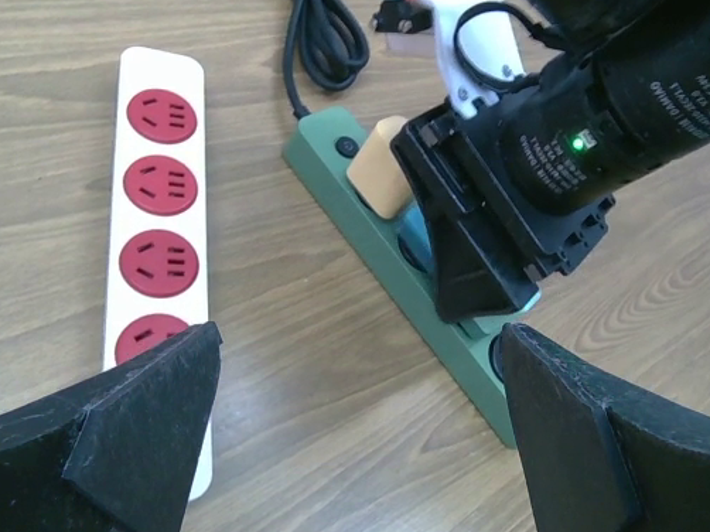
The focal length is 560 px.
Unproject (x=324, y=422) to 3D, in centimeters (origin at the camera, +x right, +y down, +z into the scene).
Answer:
(-1.6, 8.6, 30.3)

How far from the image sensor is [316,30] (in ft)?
1.323

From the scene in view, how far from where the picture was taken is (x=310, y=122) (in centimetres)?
35.2

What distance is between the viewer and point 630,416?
0.080 m

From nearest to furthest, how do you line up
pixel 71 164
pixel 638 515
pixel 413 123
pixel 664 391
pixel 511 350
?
pixel 638 515
pixel 511 350
pixel 413 123
pixel 71 164
pixel 664 391

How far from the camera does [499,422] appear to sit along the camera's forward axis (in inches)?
13.04

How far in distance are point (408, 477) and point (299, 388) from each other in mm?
79

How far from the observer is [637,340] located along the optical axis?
0.431 meters

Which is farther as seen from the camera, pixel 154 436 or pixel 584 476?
pixel 154 436

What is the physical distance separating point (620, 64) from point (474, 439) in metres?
0.228

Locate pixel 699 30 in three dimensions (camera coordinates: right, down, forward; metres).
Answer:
(0.110, -0.075, 0.171)

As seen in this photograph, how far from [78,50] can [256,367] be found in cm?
22.1

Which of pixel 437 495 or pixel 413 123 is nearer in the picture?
pixel 413 123

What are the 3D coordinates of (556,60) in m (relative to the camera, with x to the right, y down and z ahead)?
(0.085, -0.087, 0.230)

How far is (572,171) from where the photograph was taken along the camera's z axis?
225mm

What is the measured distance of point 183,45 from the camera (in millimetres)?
375

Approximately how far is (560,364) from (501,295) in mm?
158

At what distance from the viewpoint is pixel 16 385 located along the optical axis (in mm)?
254

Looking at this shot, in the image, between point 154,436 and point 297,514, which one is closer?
point 154,436

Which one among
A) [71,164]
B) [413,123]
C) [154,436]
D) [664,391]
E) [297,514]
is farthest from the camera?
[664,391]

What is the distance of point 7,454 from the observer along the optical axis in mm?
69

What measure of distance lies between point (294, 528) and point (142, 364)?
7.66 inches

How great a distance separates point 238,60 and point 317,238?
143 mm
